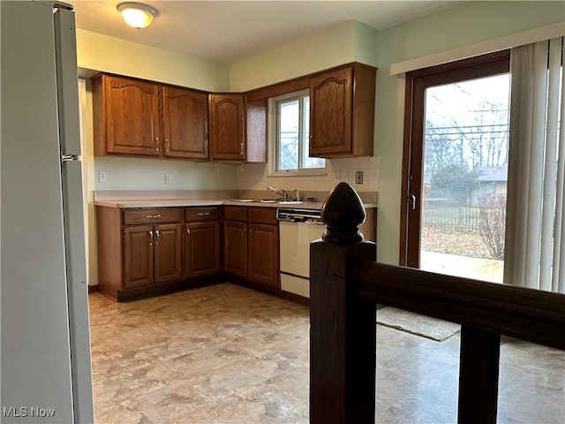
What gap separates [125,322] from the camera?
3117 mm

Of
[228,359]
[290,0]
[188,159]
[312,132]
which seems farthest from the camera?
[188,159]

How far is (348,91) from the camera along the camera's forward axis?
3398 millimetres

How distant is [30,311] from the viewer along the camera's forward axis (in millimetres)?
1189

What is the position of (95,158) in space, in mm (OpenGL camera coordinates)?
(-1825, 522, -3945)

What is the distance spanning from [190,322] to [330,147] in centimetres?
188

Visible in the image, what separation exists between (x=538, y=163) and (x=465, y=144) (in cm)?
58

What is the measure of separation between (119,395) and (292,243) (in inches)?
76.4

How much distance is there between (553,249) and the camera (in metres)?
2.56

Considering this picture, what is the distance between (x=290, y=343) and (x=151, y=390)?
3.17ft

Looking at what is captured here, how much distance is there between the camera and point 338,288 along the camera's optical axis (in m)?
0.72

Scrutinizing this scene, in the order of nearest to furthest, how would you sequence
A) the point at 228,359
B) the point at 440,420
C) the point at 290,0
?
the point at 440,420
the point at 228,359
the point at 290,0

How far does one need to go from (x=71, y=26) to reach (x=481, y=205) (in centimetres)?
281

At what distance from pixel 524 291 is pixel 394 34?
11.2ft

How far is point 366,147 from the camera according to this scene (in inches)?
139

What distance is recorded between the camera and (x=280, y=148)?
4.64 metres

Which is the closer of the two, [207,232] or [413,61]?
[413,61]

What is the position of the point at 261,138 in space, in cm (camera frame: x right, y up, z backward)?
(-24, 84, -460)

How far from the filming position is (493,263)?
2.96 m

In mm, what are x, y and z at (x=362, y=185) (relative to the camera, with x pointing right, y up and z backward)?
(733, 247, -3703)

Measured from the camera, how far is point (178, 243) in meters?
3.97

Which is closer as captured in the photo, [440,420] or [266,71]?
[440,420]

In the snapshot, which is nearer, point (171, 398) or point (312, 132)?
point (171, 398)
